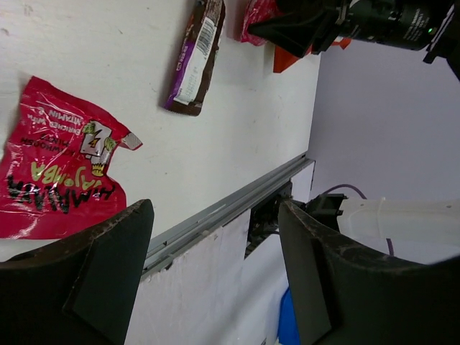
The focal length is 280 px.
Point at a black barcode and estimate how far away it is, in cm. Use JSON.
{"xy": [205, 39], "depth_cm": 27.4}
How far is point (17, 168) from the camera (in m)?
0.176
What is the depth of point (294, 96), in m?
0.585
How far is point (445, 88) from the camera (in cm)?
62.0
